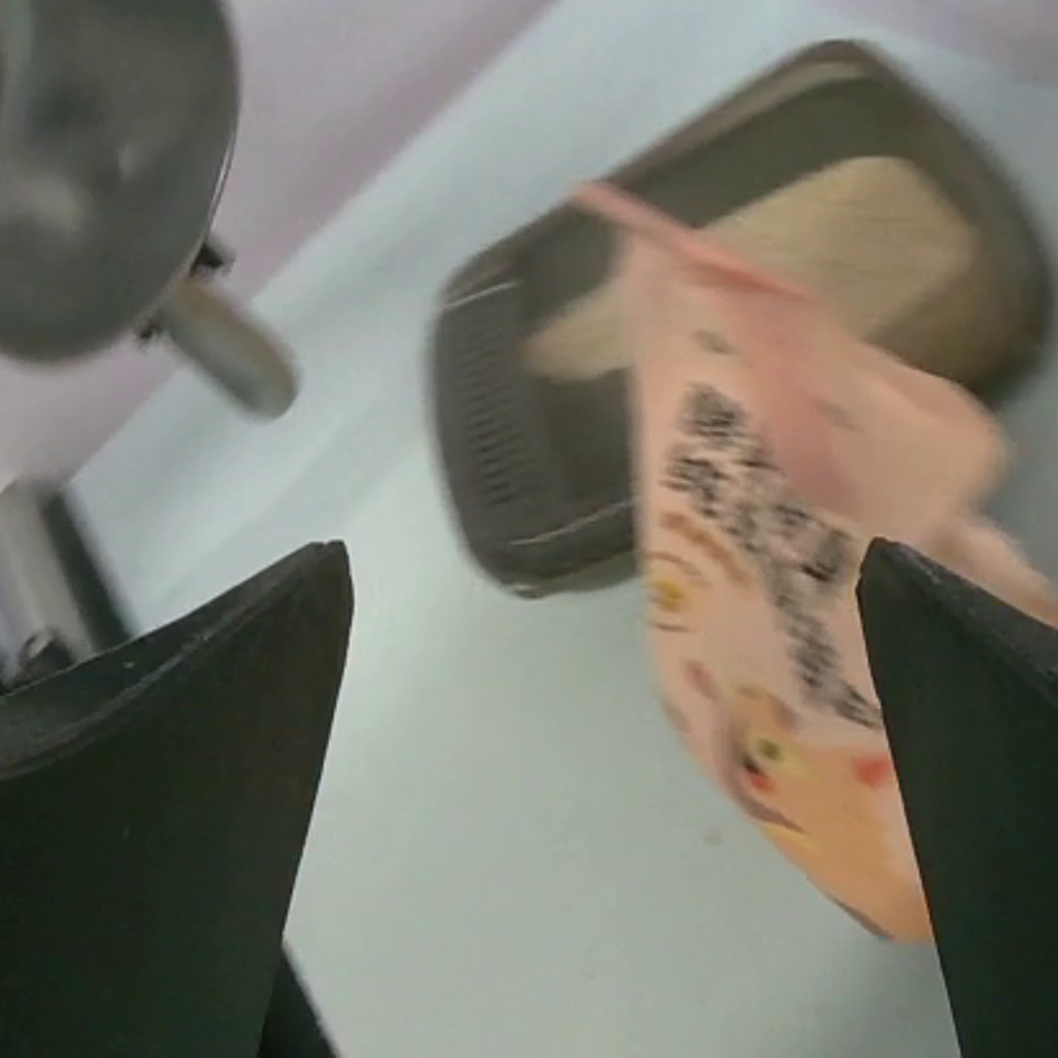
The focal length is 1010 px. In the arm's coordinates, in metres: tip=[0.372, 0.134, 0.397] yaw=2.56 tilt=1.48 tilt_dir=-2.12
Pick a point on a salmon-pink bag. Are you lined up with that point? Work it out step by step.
Salmon-pink bag: at (792, 442)
Spot straight below the gripper: (935, 926)
Error right in the picture ≈ 0.000 m
Error up in the picture ≈ 0.129 m
Picture right, in the arm's axes = (cos(yaw), sin(yaw)) = (cos(2.56), sin(2.56)) = (-0.836, 0.549)
Picture up, in the arm's axes = (-sin(yaw), cos(yaw)) = (-0.549, -0.836)
Move = error right × picture right + error up × picture up = 0.000 × (-0.836, 0.549) + 0.129 × (-0.549, -0.836) = (-0.071, -0.108) m
Goal = tip + move = (0.372, 0.134) + (-0.071, -0.108) = (0.301, 0.026) m
Distance to move = √((-0.071)² + (-0.108)²) = 0.129 m
Lined up (within 0.02 m)? 0.129 ≥ 0.02, so no
